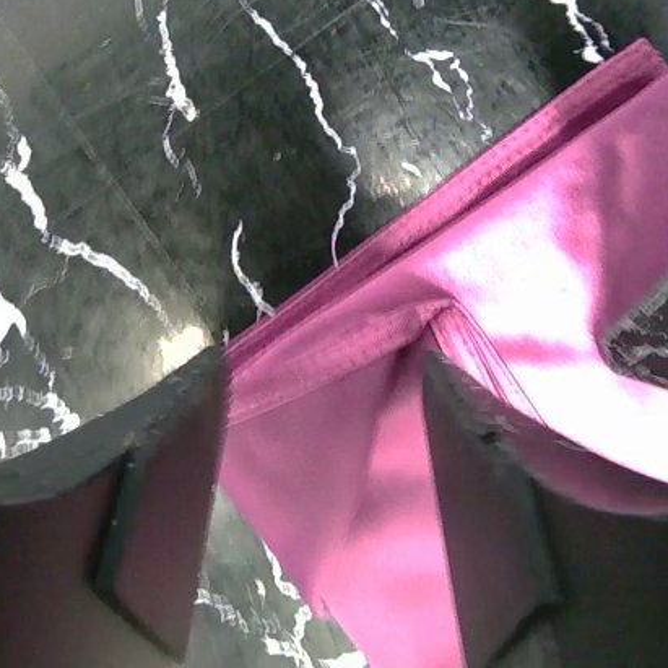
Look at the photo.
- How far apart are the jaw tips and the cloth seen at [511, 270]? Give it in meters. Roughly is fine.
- 0.06 m.
